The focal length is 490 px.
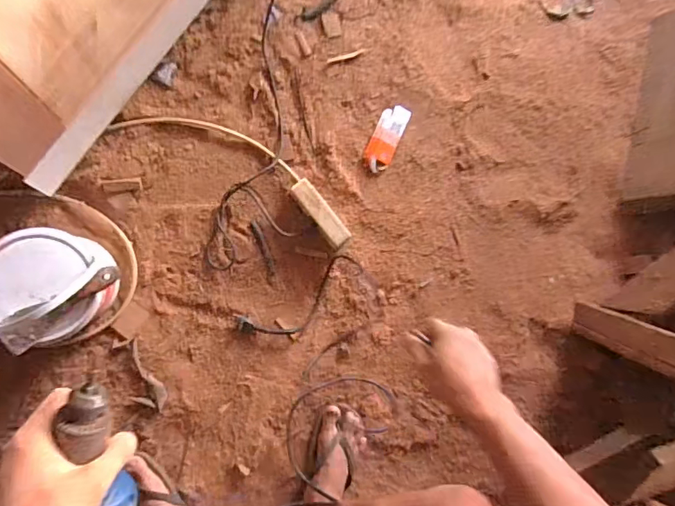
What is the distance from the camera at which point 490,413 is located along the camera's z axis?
1.650 ft

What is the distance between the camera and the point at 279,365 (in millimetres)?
1029

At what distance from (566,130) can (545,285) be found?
1.283ft

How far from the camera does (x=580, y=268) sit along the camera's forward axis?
116.1cm

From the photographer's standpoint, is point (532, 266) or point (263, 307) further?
point (532, 266)

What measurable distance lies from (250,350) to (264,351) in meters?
0.03

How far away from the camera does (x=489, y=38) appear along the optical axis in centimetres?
117.3

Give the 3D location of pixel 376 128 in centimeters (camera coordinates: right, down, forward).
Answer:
(8.7, -27.8, 108.7)

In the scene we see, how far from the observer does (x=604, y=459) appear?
106.5 cm

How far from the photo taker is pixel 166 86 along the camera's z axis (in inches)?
39.03

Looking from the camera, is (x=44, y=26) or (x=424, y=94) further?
(x=424, y=94)

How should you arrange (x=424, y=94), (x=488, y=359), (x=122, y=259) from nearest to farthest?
(x=488, y=359) < (x=122, y=259) < (x=424, y=94)

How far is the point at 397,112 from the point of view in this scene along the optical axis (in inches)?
43.10

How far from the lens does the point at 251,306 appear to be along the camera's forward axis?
3.343 ft

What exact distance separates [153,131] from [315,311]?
497mm

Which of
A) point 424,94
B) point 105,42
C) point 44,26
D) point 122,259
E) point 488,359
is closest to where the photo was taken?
point 488,359

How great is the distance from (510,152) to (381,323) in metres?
0.52

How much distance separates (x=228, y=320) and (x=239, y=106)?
449 mm

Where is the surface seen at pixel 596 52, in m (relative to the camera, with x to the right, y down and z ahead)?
(0.683, -0.528, 1.286)

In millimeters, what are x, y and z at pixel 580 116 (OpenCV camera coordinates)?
(608, -342, 1224)

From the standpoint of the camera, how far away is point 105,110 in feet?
2.93

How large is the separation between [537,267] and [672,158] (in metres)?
0.40
